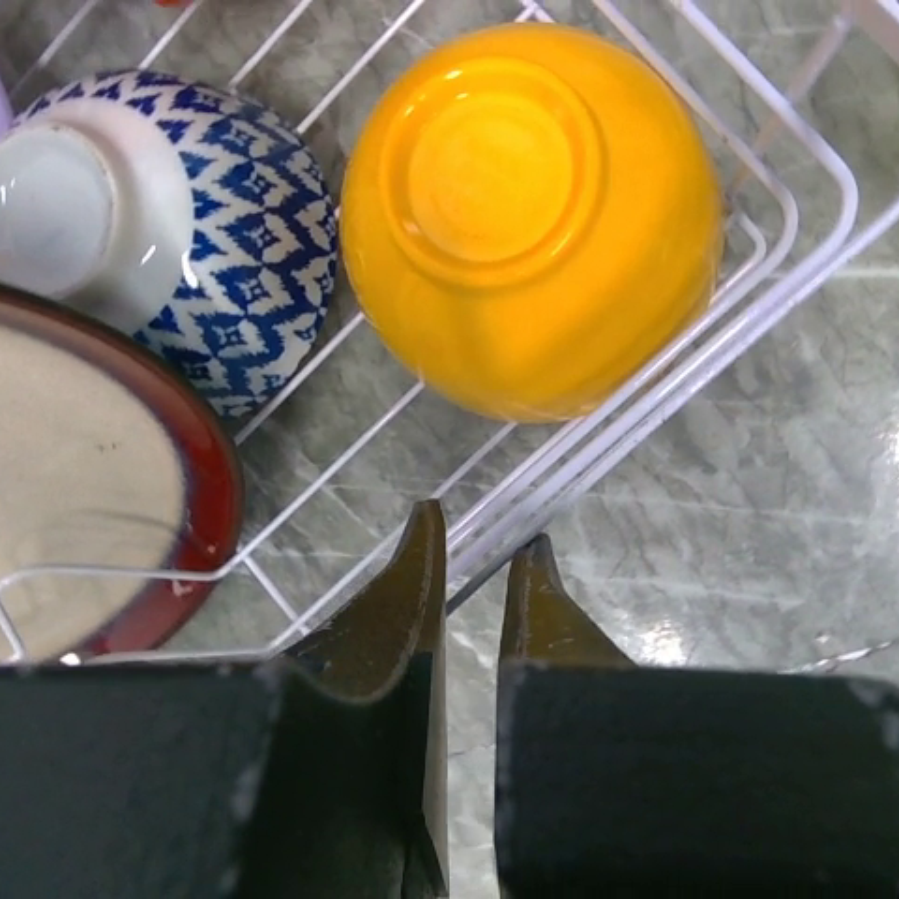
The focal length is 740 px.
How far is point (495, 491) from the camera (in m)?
0.255
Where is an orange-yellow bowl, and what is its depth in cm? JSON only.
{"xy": [532, 216], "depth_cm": 16.4}
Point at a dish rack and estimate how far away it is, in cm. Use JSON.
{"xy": [804, 216], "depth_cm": 23.1}
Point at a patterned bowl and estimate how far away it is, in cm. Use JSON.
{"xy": [150, 201], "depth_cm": 19.3}
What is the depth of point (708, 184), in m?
0.181
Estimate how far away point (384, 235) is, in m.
0.177
